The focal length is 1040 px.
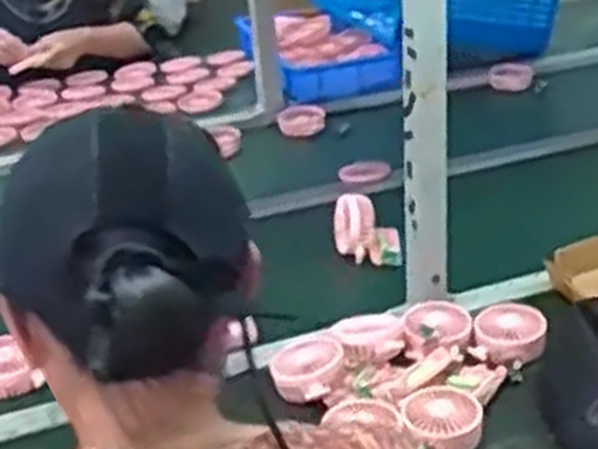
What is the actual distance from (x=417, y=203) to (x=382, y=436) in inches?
22.38

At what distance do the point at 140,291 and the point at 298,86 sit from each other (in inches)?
55.89

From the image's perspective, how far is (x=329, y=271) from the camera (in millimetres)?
1505

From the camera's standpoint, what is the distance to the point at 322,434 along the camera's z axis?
0.72m

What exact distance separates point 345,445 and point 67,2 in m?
1.75

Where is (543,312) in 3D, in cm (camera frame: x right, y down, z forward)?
(31.6, 11.2, 134.6)

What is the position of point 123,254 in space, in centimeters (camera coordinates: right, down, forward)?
(-10.4, 1.7, 63.2)

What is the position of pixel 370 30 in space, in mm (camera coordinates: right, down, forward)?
(143, -384, 2034)

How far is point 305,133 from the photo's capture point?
73.39 inches

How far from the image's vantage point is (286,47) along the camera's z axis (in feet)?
7.01

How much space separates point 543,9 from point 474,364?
946 mm

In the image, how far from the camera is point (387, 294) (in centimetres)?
144.3

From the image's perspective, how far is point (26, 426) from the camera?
1278 mm

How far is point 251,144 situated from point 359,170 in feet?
0.99

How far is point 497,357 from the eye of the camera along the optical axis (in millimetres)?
1246

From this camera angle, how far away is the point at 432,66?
118.6 centimetres

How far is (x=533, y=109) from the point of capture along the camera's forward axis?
1910mm
